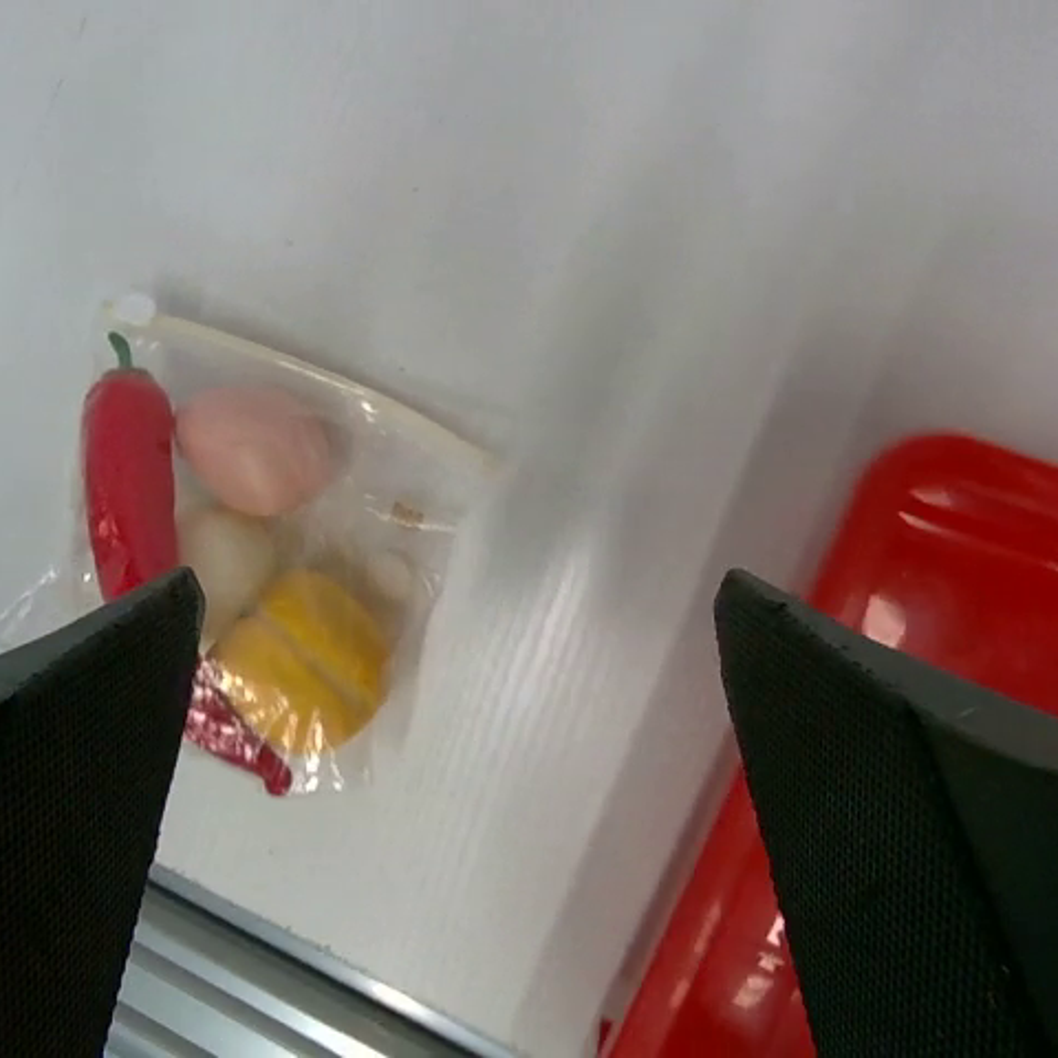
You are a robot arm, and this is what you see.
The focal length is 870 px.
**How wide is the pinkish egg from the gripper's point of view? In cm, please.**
about 5.8 cm

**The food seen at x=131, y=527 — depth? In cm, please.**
about 30.4 cm

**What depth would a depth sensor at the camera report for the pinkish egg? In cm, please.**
about 33.0 cm

